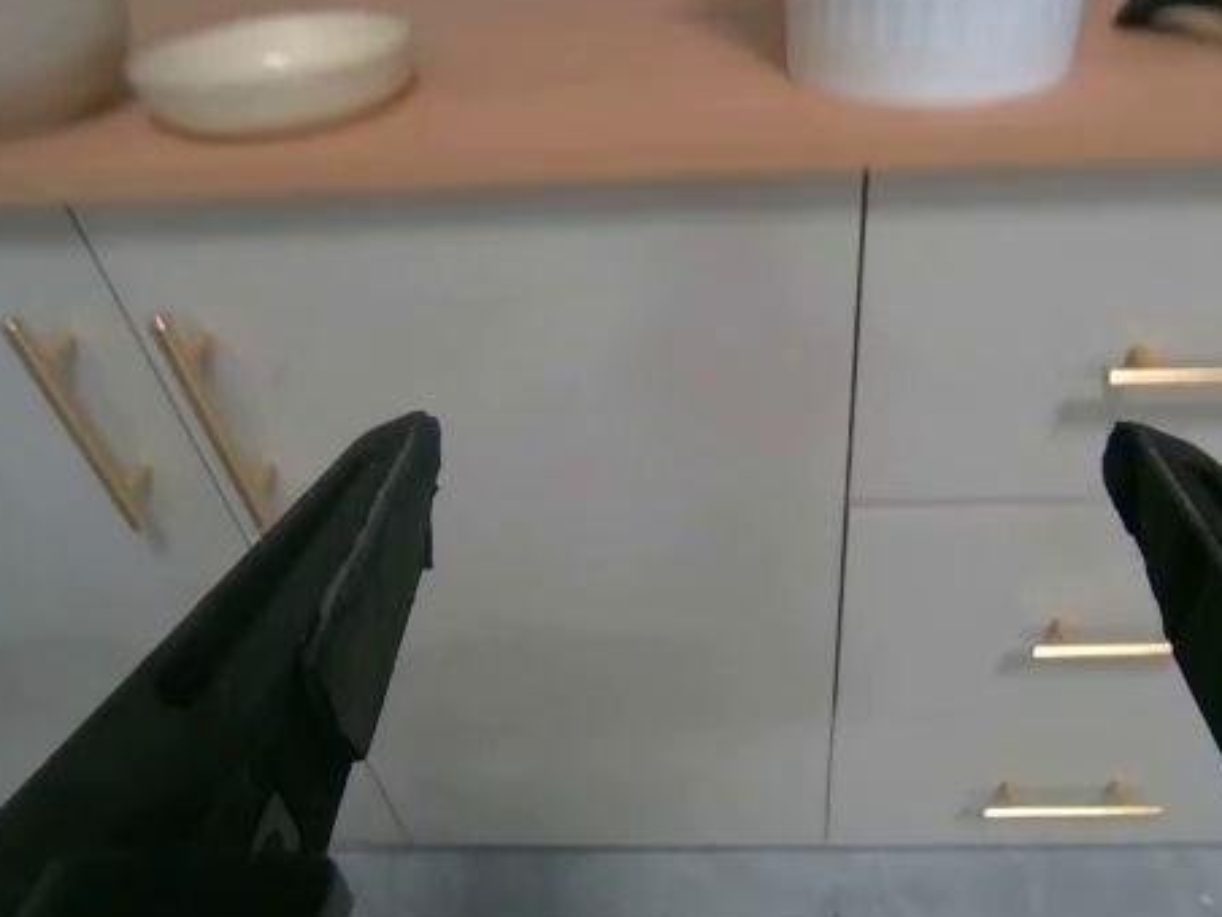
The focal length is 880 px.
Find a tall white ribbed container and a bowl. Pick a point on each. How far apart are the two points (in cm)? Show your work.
Tall white ribbed container: at (907, 44), depth ~ 37.6 cm
Bowl: at (279, 74), depth ~ 37.7 cm
Gap across the image ~ 27.0 cm
Depth gap = 37.7 - 37.6 = 0.1 cm
Total distance = sqrt(gap across the image**2 + depth gap**2) = sqrt(27.0**2 + 0.1**2) = 27.0 cm
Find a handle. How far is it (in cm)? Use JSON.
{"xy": [47, 361], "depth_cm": 45.7}
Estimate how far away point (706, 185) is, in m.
0.394
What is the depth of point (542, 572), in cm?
58.3
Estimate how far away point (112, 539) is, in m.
0.569
